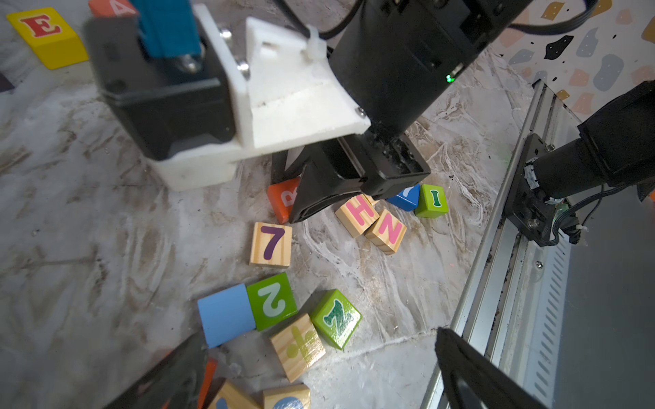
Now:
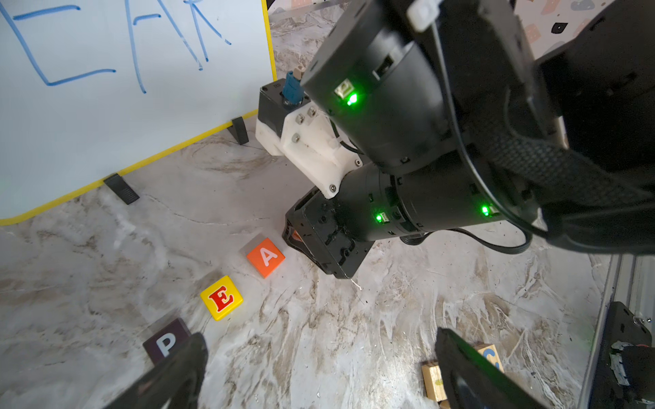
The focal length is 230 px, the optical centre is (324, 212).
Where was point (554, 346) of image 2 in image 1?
[473, 160]
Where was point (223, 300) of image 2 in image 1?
[44, 28]
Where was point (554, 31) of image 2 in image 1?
out of view
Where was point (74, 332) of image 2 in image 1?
out of view
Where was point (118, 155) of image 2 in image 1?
out of view
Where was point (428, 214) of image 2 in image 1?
moved
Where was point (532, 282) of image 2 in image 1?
[453, 109]
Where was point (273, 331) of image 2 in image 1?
hidden
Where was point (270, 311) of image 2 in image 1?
hidden
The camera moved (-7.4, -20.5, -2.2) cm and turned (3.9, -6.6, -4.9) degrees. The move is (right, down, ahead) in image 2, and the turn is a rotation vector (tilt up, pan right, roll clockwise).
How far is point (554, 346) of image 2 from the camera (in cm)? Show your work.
Match in image 1: (473, 160)
Lens distortion: small, but non-square pixels can throw off triangulation
Depth by eye ≈ 32.4 cm
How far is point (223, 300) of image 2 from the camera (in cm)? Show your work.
Match in image 1: (44, 28)
Lens distortion: small, but non-square pixels can throw off triangulation
Depth by eye ≈ 21.7 cm
